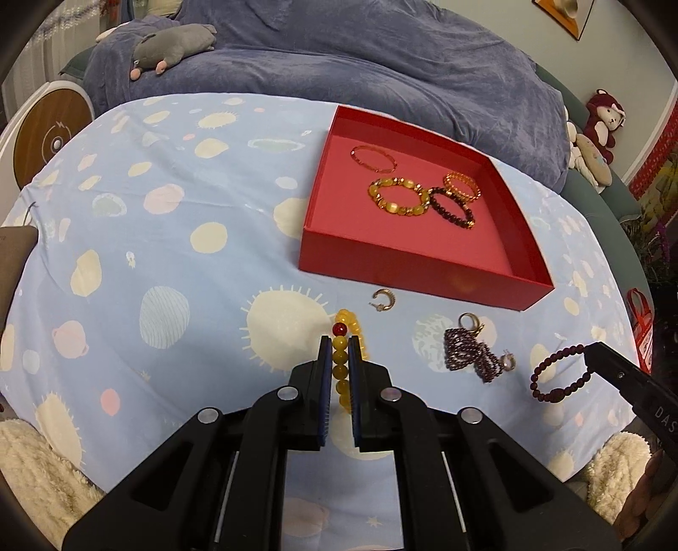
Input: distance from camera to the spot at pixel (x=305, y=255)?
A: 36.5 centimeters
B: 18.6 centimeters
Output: B
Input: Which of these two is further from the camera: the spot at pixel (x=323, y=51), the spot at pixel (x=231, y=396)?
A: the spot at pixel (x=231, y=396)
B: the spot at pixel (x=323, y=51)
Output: B
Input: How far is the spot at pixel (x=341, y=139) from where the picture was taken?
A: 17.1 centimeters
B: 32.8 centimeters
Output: B
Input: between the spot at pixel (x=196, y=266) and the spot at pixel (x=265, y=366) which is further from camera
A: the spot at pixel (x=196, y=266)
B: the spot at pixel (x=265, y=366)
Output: A
